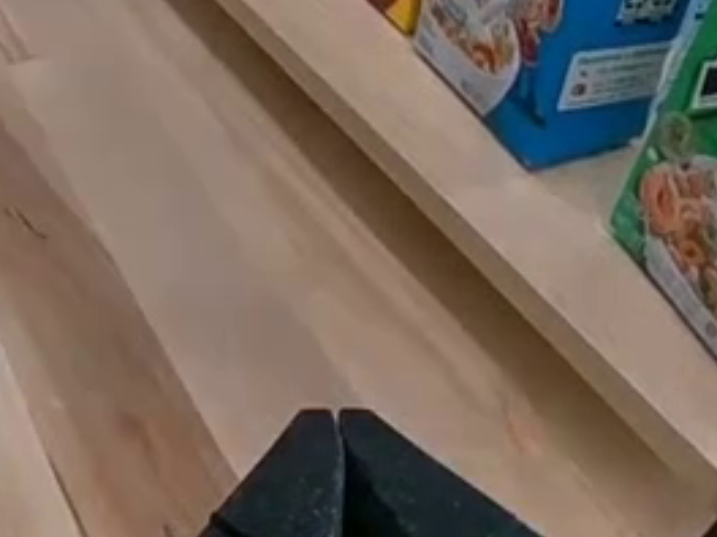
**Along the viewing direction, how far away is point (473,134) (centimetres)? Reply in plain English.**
The distance between the lens and point (473,134) is 28.2 cm.

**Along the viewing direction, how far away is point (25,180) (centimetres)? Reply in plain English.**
The distance between the lens and point (25,180) is 31.0 cm.

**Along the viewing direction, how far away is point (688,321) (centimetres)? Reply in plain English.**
The distance between the lens and point (688,321) is 22.7 cm.

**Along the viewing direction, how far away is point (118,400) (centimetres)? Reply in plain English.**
The distance between the lens and point (118,400) is 24.9 cm.

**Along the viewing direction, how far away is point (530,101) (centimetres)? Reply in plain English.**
The distance between the lens and point (530,101) is 26.0 cm.

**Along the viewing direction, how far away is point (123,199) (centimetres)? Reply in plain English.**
The distance between the lens and point (123,199) is 30.9 cm.

